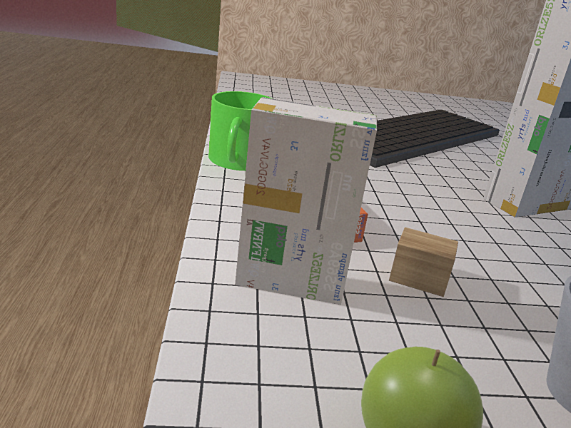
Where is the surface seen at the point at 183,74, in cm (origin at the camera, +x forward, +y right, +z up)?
(404.4, -76.9, 105.5)

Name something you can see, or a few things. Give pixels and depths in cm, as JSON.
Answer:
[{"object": "block", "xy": [423, 261], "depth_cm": 47.4}, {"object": "keyboard", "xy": [425, 135], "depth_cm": 86.9}]

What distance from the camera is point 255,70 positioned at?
1.193 metres

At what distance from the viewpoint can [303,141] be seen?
394 mm

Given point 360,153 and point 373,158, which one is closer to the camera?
point 360,153

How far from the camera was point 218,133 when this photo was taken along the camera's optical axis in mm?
676

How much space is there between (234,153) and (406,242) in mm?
254

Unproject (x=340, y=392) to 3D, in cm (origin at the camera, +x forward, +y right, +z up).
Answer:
(36.1, 3.7, -12.1)

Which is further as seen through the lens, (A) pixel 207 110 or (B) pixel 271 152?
(A) pixel 207 110

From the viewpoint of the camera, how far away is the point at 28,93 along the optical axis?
3163 mm

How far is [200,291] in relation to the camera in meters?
0.445

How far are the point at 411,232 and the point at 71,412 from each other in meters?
0.973

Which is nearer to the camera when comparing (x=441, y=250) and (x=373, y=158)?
(x=441, y=250)

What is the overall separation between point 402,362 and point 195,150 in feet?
7.984

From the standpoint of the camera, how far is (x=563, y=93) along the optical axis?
59.4 centimetres

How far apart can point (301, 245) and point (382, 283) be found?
0.103 metres

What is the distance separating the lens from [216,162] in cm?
69.4

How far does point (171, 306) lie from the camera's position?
423 millimetres
